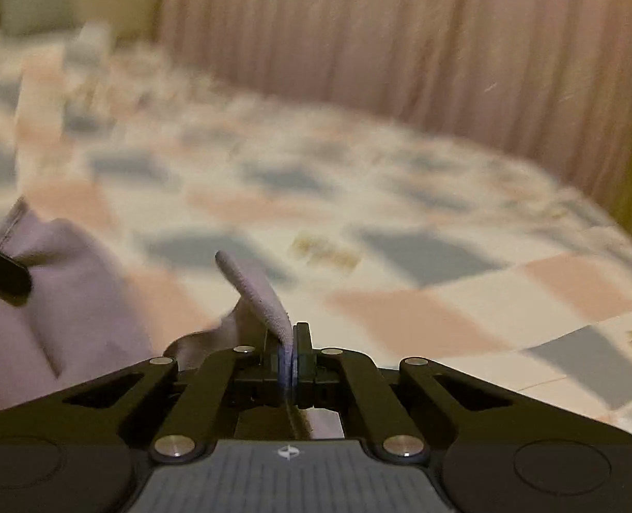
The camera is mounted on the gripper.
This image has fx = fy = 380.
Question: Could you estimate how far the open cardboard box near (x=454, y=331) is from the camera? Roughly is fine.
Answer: No open cardboard box visible

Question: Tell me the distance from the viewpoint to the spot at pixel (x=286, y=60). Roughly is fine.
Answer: 1.8 m

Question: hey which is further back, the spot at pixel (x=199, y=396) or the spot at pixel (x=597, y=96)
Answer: The spot at pixel (x=597, y=96)

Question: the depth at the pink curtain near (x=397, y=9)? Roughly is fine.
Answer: 1.5 m

